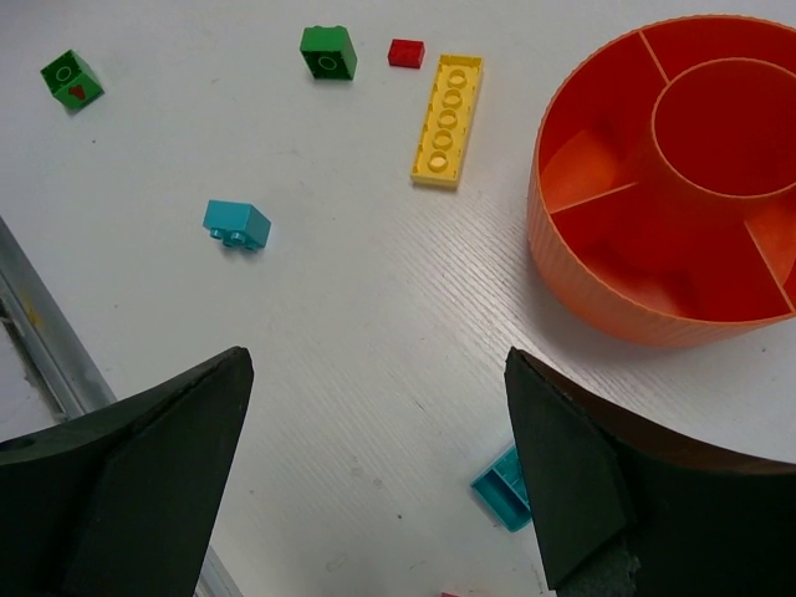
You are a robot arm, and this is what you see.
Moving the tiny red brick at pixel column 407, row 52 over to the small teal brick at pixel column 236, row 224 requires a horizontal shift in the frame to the left.
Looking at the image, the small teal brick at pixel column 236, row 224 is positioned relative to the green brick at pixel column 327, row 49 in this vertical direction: down.
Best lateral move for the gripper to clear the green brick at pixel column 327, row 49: right.
